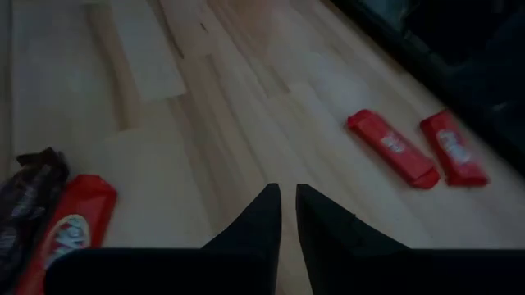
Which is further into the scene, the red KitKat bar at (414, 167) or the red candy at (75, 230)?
The red KitKat bar.
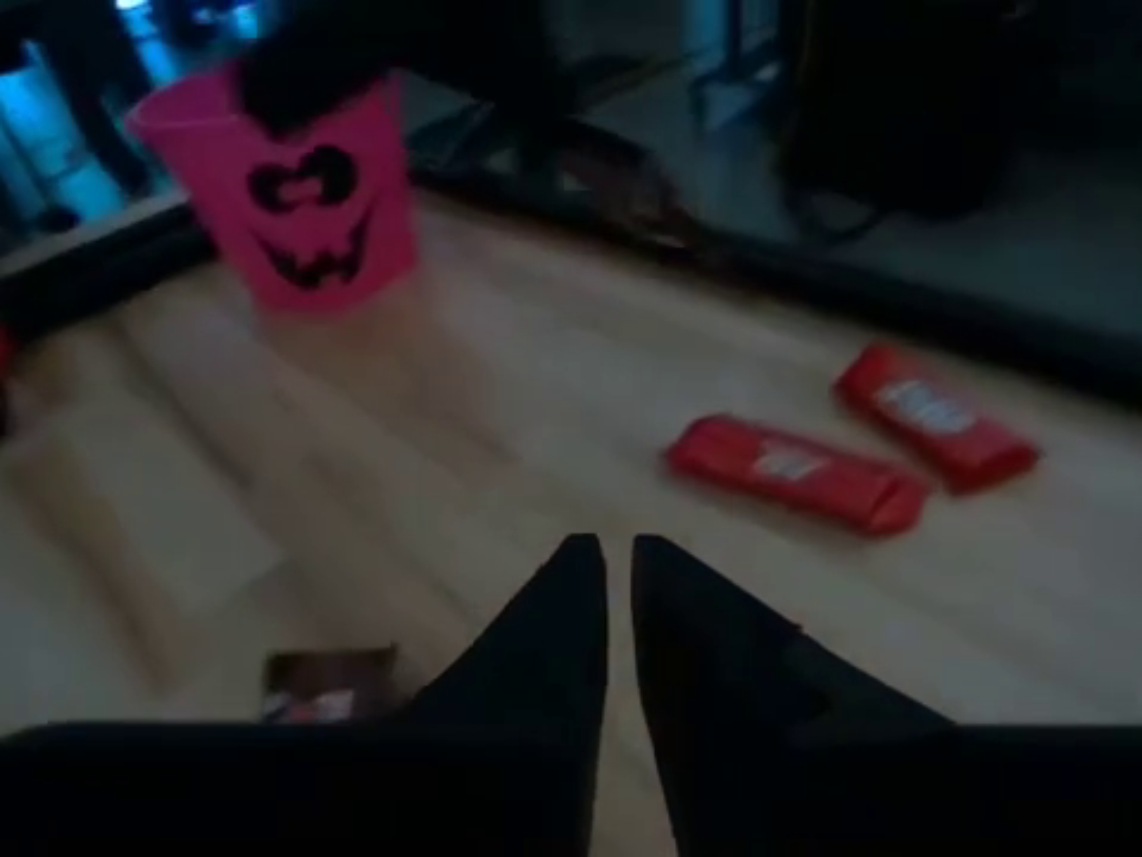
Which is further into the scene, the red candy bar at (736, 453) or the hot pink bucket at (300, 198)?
The hot pink bucket.
